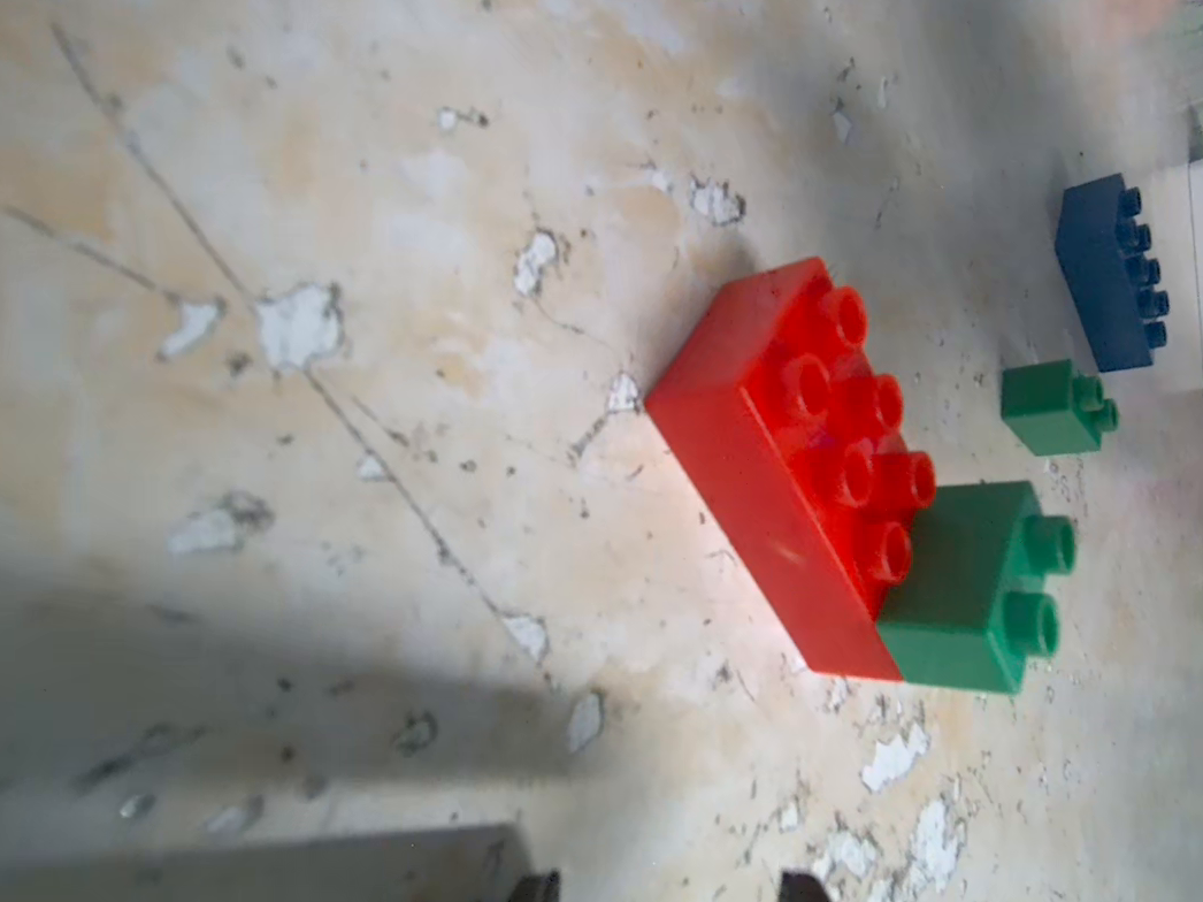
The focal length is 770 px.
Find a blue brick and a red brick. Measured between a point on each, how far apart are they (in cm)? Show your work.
Blue brick: at (1098, 276), depth ≈ 27.9 cm
Red brick: at (778, 463), depth ≈ 11.1 cm
Offset across the image ≈ 15.5 cm
Depth offset = 27.9 - 11.1 = 16.8 cm
Distance = √(offset across the image² + depth offset²) = √(15.5² + 16.8²) = 22.9 cm
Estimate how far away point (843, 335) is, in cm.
11.8
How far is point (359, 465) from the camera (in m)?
0.086
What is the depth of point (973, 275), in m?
0.220
